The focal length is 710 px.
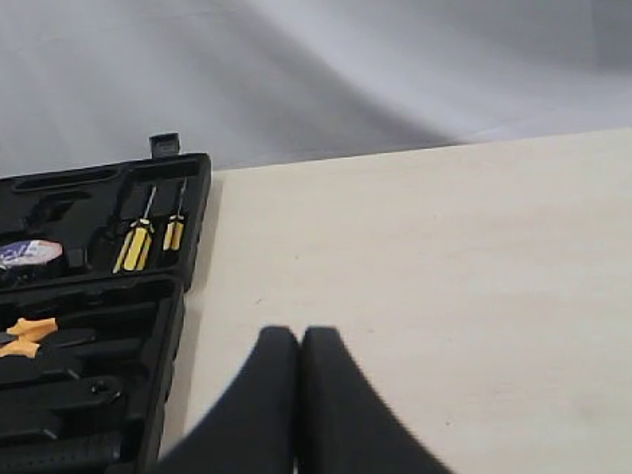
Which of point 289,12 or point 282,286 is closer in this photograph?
point 282,286

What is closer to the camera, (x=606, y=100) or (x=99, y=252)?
(x=99, y=252)

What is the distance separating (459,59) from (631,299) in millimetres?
372

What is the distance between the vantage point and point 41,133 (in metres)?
0.847

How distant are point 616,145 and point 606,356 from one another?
294 millimetres

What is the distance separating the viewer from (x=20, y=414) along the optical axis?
1.262ft

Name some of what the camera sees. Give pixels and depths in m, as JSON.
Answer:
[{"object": "toolbox", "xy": [168, 318], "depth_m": 0.448}]

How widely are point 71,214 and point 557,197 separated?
15.88 inches

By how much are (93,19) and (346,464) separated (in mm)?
773

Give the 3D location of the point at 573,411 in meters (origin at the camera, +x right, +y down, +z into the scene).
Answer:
(0.132, 0.089, 0.381)

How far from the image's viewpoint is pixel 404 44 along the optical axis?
741 millimetres

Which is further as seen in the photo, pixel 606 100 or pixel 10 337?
pixel 606 100

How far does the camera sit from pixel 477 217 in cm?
56.6

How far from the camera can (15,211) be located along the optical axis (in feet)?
2.064

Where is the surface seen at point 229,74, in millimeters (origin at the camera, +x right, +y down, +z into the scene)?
(-94, -177, 763)

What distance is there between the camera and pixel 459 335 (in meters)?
0.444

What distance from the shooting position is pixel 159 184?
0.663m

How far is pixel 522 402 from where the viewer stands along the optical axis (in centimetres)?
39.0
